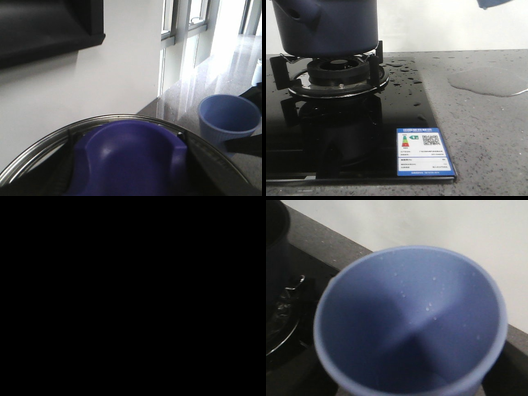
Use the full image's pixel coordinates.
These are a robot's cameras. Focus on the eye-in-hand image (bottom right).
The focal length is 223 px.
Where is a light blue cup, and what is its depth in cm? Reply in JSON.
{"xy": [411, 322], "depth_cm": 13.7}
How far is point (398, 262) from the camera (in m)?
0.115
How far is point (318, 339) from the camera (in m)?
0.076
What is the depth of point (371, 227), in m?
0.470
